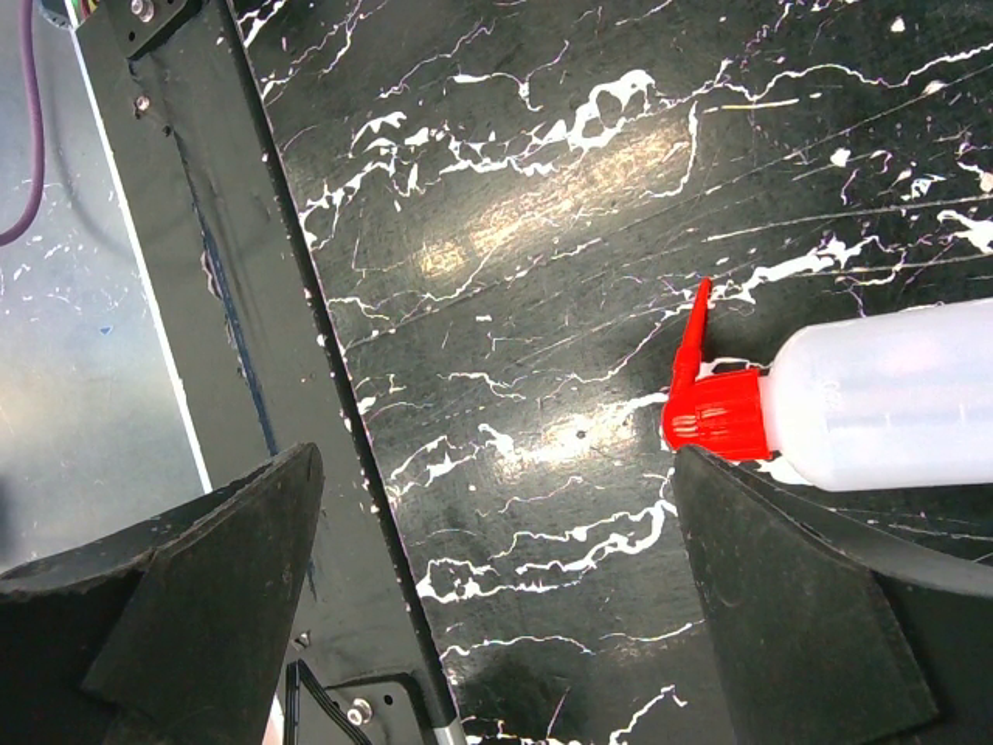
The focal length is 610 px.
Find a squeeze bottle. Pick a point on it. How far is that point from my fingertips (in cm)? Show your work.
Where the fingertips would meet: at (495, 458), depth ≈ 14.9 cm
Squeeze bottle: at (877, 402), depth ≈ 19.0 cm
Forward = object depth - fingertip depth = 19.0 - 14.9 = 4.1 cm
Right of the fingertips ≈ 12.0 cm
Down from the fingertips ≈ -1.2 cm
Distance = √(forward² + right² + down²) = √(4.1² + 12.0² + (-1.2)²) = 12.7 cm
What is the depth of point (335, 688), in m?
0.35
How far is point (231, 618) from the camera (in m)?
0.10
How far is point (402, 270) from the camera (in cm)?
32.0
